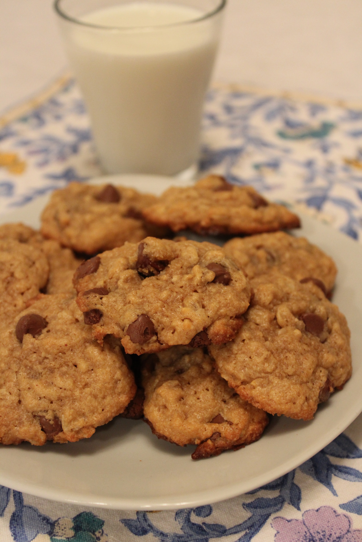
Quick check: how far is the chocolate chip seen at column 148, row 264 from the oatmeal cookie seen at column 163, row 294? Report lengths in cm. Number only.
1.6
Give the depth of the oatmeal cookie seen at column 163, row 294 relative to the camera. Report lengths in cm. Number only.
29.6
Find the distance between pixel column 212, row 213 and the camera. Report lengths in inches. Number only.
14.0
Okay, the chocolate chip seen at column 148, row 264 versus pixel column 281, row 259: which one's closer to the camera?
chocolate chip seen at column 148, row 264
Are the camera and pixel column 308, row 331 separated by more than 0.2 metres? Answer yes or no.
yes
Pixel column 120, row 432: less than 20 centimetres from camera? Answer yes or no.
no
